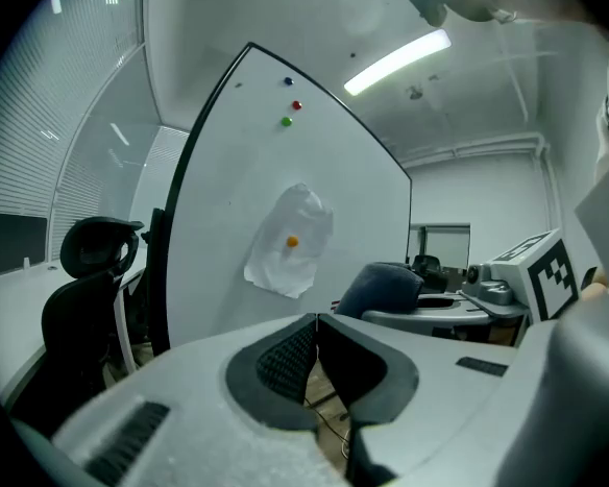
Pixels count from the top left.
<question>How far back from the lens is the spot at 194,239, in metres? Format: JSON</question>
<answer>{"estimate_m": 0.288}</answer>
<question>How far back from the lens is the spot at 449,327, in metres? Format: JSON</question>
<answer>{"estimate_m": 0.077}</answer>
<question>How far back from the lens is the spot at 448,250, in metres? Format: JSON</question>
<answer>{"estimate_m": 1.882}</answer>
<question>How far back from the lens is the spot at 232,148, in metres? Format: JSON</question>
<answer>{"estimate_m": 0.311}</answer>
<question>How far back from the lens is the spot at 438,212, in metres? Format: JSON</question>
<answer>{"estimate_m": 1.951}</answer>
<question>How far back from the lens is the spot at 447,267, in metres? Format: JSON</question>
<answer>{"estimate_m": 1.873}</answer>
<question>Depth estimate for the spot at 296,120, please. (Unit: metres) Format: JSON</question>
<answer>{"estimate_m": 0.397}</answer>
